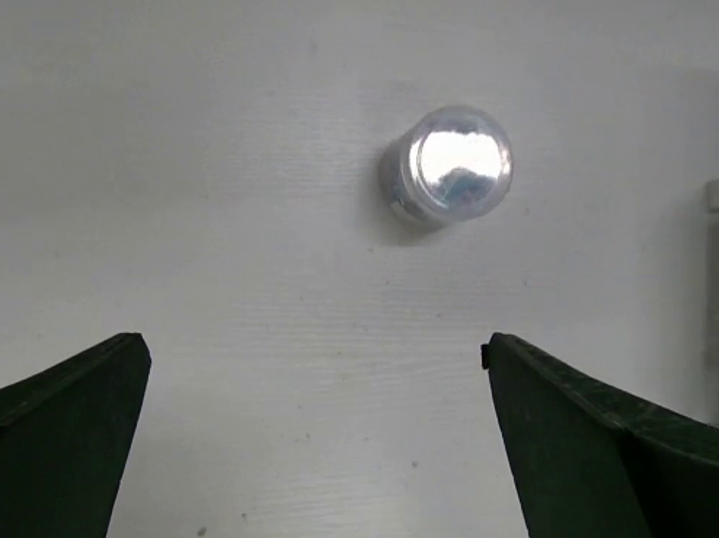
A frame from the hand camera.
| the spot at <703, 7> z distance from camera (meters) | 0.39 |
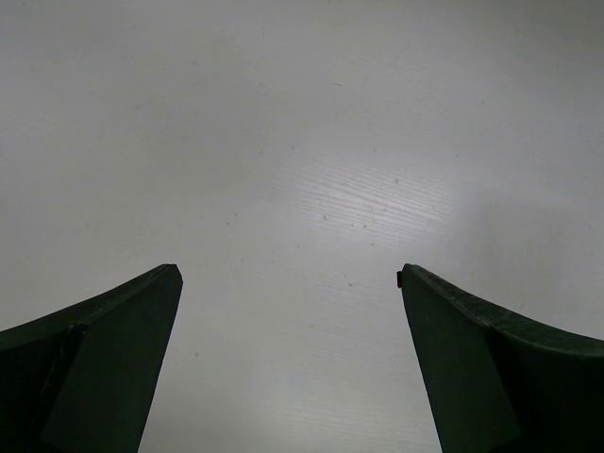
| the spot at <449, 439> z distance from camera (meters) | 0.10 |
